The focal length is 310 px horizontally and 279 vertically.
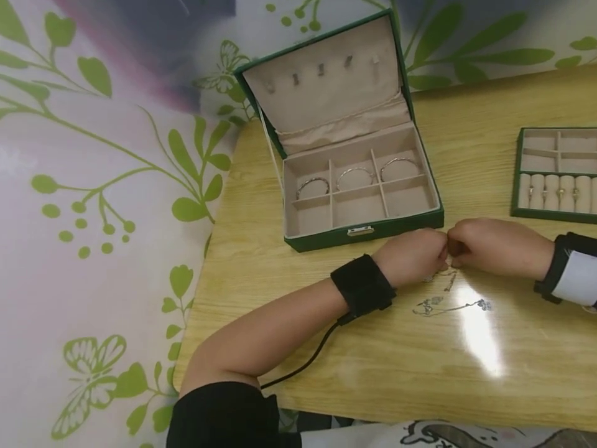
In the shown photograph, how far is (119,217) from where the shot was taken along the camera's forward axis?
417mm

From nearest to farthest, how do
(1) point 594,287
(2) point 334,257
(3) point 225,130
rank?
(1) point 594,287
(2) point 334,257
(3) point 225,130

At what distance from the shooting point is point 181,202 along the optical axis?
513 mm

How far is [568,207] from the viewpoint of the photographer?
1.212ft

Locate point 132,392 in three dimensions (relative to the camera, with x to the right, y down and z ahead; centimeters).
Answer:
(-21.5, 24.3, 42.8)

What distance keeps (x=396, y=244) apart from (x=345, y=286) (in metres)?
0.087

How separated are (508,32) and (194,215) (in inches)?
22.11

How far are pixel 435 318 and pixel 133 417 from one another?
416 millimetres

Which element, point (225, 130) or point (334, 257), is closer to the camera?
point (334, 257)

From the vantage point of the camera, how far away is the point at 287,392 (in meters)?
0.414

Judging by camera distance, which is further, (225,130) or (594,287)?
(225,130)

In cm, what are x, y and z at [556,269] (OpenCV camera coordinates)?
(24.3, 4.8, 27.5)

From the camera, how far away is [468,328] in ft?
1.212

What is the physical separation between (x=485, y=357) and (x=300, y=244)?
0.968 feet

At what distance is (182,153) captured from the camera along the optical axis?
54.2 cm

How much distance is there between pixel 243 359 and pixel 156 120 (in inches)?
16.24

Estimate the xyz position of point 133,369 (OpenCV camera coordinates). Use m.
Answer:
(-0.216, 0.213, 0.434)

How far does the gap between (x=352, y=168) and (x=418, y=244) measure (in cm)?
23.4

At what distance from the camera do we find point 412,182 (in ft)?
1.542

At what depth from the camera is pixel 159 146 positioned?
50.1 cm

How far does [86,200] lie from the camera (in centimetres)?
38.6

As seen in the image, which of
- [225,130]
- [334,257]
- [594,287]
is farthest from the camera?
[225,130]
